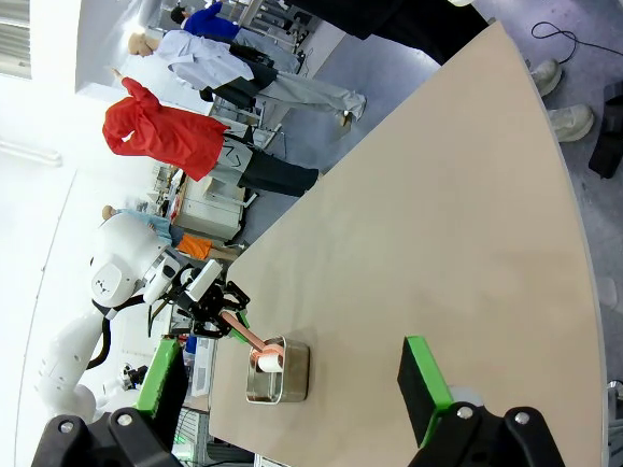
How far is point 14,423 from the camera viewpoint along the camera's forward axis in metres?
3.022

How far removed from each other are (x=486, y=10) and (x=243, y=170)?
1785mm

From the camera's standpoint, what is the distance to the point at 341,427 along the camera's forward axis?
0.541 meters

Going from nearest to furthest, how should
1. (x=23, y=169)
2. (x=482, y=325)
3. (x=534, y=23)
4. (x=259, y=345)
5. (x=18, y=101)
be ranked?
(x=482, y=325) < (x=259, y=345) < (x=534, y=23) < (x=18, y=101) < (x=23, y=169)

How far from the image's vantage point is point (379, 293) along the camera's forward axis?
22.20 inches

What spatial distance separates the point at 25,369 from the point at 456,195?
4.734m

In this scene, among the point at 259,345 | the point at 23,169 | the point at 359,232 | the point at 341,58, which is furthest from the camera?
the point at 23,169

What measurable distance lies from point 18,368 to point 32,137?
9.575 ft

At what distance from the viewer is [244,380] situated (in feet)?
3.133

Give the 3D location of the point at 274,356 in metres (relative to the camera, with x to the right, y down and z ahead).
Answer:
(-0.069, 0.232, 0.710)

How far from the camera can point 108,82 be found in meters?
4.188

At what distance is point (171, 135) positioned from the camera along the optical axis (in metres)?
2.379

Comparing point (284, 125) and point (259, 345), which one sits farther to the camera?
point (284, 125)

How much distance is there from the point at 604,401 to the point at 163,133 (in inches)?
101.11

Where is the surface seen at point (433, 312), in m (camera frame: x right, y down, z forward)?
(0.148, 0.095, 0.453)

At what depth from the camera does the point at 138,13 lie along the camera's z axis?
12.648ft

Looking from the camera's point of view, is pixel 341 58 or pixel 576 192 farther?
pixel 341 58

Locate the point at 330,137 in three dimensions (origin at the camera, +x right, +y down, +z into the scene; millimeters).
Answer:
(153, -752, 2982)

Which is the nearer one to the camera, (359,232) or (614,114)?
(359,232)

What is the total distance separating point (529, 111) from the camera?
0.382 meters

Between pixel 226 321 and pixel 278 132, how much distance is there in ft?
12.487

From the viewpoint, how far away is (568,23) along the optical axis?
1.169 metres

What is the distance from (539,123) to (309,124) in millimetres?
3241
